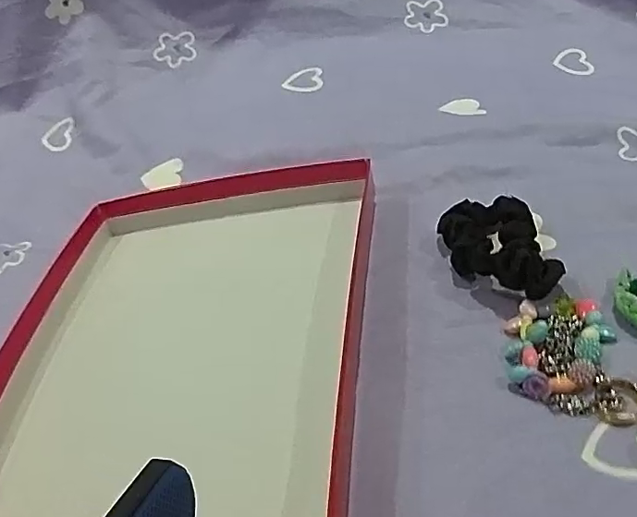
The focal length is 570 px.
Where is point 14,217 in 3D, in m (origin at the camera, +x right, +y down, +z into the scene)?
(-0.262, -0.039, 0.438)

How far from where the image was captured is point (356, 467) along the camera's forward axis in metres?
0.22

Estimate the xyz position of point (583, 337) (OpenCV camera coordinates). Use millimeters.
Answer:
(125, 37, 247)

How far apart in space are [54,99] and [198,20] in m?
0.16

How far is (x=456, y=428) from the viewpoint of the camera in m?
0.23

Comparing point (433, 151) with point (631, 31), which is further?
point (631, 31)

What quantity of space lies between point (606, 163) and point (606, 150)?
0.057ft

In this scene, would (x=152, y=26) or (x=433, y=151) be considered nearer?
(x=433, y=151)

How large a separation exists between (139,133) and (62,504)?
33.5 cm

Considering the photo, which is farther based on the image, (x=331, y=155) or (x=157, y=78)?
(x=157, y=78)

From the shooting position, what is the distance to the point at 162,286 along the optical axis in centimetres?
35.1

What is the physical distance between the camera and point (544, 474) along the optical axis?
0.20 m

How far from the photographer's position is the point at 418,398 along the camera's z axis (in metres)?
0.24

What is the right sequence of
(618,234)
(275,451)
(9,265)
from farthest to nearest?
(9,265) > (618,234) > (275,451)

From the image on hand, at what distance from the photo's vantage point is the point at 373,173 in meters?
0.39

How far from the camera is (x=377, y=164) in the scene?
0.40 m

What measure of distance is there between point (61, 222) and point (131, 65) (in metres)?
0.19

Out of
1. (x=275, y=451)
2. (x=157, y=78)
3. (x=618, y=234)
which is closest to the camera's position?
(x=275, y=451)

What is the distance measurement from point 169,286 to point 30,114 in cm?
31.9

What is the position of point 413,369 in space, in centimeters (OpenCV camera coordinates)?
(4.4, 5.2, 25.8)

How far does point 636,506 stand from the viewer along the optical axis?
17.5cm

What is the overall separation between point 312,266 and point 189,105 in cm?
24.2

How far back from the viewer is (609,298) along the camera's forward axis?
0.27 m
